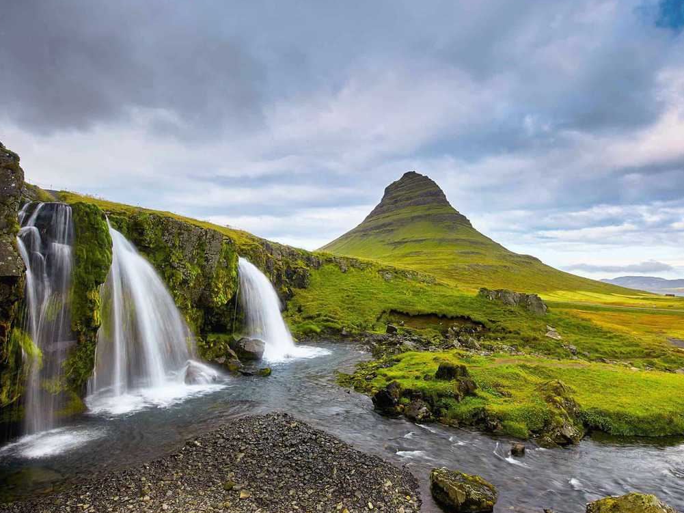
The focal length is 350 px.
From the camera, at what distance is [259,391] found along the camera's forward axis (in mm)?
27195

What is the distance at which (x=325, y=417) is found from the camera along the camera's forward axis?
22424mm

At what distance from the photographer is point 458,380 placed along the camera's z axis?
970 inches

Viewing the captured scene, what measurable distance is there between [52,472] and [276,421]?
9.84 m

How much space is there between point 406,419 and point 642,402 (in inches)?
653

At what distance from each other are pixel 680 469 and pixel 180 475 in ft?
78.8

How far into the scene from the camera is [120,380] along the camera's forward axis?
86.5 ft

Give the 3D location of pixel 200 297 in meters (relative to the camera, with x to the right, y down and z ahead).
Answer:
(-15.06, 4.45, 38.74)

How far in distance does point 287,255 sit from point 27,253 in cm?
5578

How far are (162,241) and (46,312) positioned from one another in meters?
14.6

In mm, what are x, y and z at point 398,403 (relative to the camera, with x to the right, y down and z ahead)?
(3896, 9951, 23620)

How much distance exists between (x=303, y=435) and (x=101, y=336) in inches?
675

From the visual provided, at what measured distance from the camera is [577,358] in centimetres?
3910

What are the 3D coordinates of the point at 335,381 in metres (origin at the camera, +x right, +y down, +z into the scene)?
(-0.43, 10.71, 30.14)

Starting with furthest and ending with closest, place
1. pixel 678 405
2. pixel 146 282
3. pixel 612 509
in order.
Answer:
pixel 146 282 > pixel 678 405 > pixel 612 509

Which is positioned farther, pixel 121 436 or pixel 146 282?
pixel 146 282

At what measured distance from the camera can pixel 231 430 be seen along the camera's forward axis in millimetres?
19331

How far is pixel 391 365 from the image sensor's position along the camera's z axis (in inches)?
1311

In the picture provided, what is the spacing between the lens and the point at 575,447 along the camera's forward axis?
19.0 meters

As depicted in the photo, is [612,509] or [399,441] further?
[399,441]

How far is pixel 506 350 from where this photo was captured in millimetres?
40476

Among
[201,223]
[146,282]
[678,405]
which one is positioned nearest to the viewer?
[678,405]

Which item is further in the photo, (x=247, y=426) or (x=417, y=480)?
(x=247, y=426)
